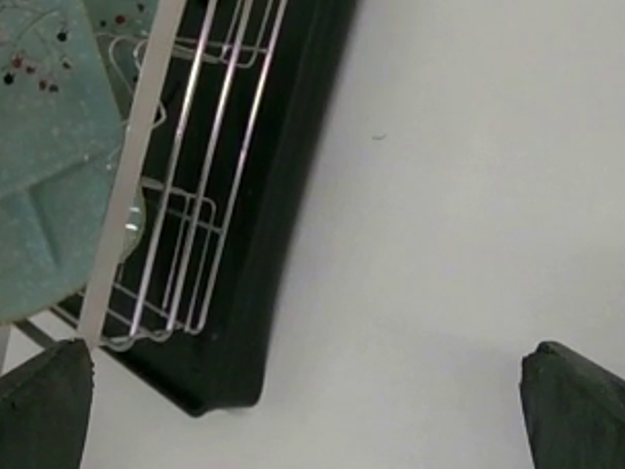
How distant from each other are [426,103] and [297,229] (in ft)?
0.383

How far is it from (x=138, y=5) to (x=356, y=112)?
14.6cm

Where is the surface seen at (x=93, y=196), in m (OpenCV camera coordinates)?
(-0.129, -0.022, 0.478)

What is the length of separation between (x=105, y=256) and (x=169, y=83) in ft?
0.517

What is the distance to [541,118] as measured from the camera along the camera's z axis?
39.5 centimetres

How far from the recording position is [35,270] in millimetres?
470

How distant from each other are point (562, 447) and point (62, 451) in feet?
0.264

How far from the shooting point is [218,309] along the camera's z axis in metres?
0.478

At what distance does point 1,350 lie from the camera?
88.7 cm

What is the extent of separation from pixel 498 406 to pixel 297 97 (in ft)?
0.671

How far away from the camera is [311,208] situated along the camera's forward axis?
50.2 centimetres

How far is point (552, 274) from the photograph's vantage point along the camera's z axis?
1.242ft

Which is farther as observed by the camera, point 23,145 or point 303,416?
point 303,416

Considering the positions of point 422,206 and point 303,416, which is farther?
point 303,416

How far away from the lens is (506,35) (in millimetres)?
416

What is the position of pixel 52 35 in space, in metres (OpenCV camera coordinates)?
(-0.144, -0.110, 0.449)

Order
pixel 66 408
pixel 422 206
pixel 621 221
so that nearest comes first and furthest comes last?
1. pixel 66 408
2. pixel 621 221
3. pixel 422 206

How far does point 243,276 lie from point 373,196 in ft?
0.289

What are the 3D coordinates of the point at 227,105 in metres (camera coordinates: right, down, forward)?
(-0.051, -0.077, 0.485)

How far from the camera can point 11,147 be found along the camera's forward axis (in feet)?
1.473

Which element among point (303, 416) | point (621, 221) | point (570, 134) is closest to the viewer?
point (621, 221)

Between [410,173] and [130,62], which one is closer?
[410,173]

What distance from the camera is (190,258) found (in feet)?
1.627
